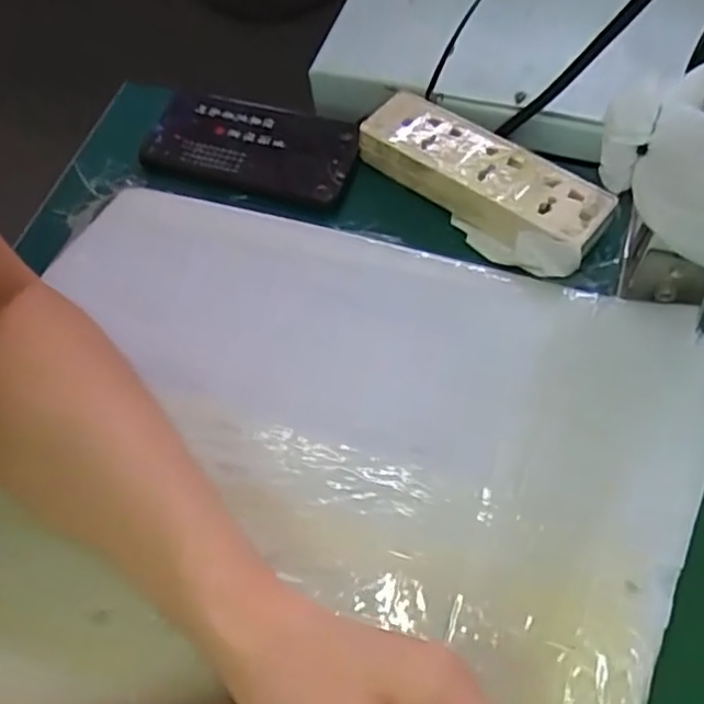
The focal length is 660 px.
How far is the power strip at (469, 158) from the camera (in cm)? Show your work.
Edges: (368, 118), (593, 236)
True size ≈ 16.7 cm
Size in the image = √((593 − 368)² + (236 − 118)²) = 254 px
Depth = focal length × true size ÷ size in the image = 660 × 16.7 ÷ 254 = 43.4 cm
